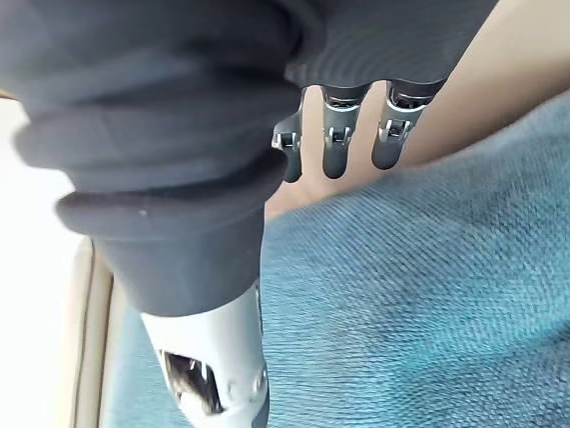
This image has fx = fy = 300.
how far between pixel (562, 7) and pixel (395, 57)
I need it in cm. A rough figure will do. 20 centimeters
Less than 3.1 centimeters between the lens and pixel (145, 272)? no
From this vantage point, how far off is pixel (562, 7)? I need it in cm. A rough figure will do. 18 centimeters
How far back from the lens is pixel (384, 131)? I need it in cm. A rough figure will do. 15 centimeters
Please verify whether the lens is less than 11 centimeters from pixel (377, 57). yes
